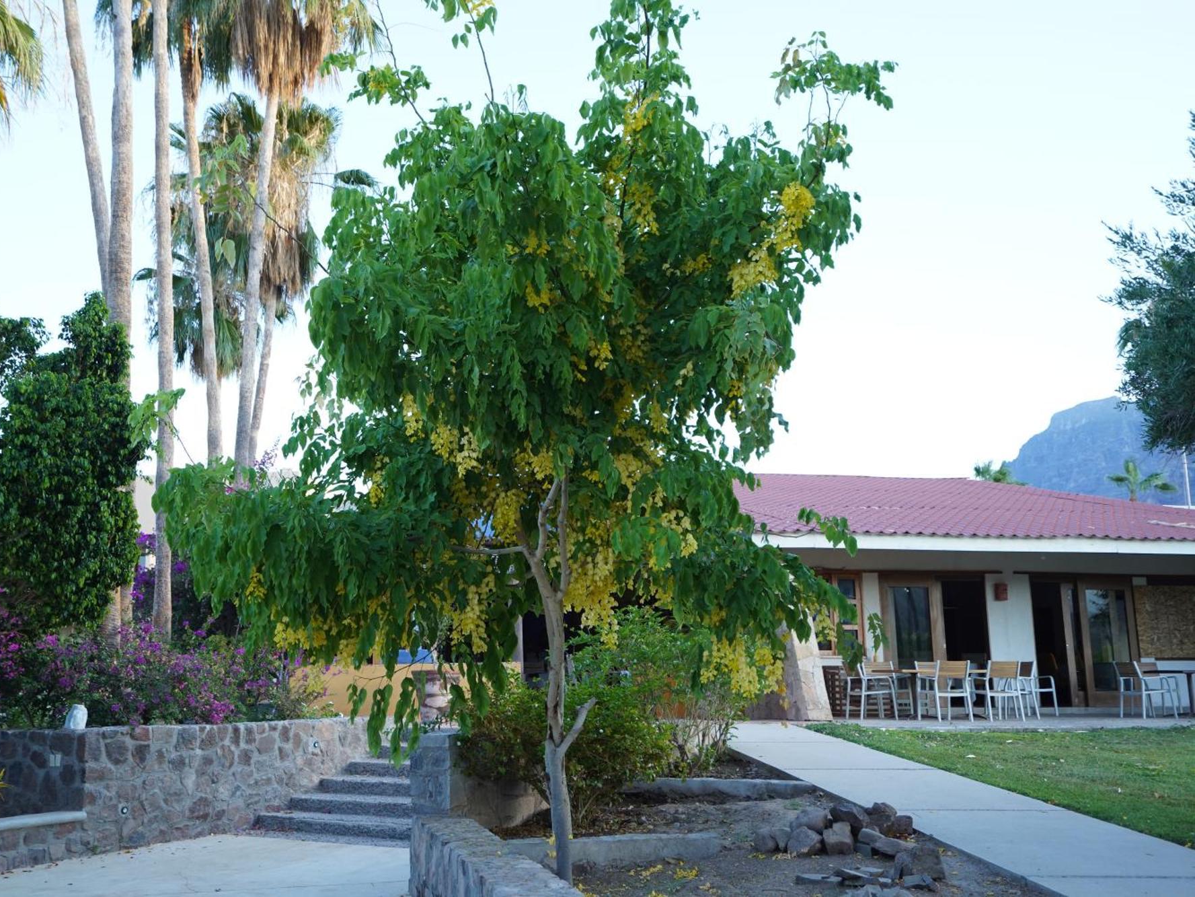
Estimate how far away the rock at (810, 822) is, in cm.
663.7
